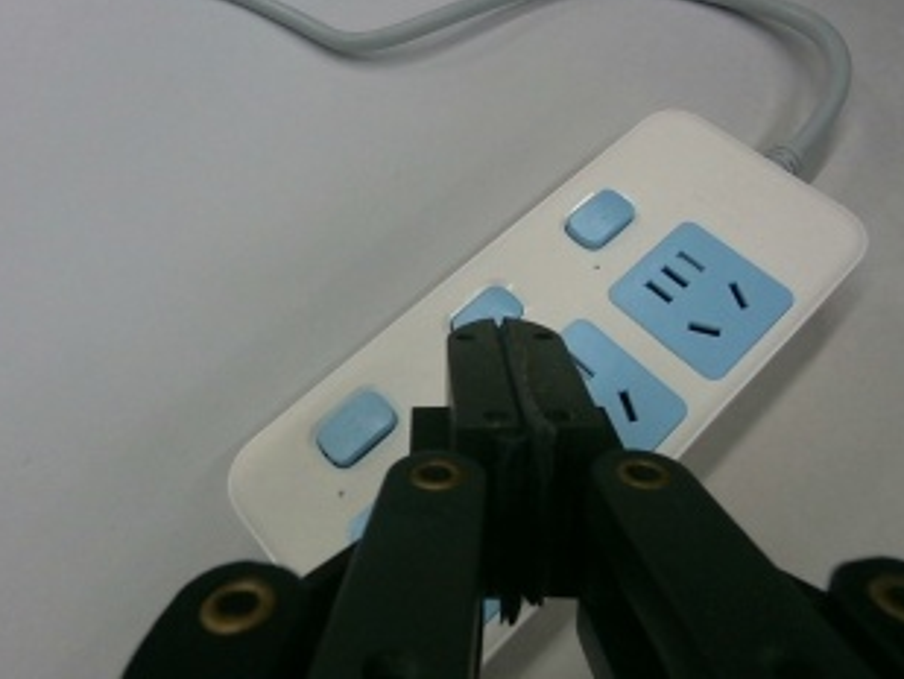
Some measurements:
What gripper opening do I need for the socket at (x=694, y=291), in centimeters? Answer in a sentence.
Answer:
The socket at (x=694, y=291) has a width of 3.4 cm.
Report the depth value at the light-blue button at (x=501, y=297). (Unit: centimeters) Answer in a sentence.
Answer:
Relative to the camera, the light-blue button at (x=501, y=297) sits at a depth of 16.3 cm.
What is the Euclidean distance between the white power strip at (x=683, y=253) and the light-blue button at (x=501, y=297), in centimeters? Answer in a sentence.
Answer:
In the real scene, the white power strip at (x=683, y=253) and the light-blue button at (x=501, y=297) are separated by 4.9 cm, point to point.
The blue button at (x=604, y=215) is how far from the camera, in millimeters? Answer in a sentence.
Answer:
From where the picture was taken, the blue button at (x=604, y=215) is about 170 mm away.
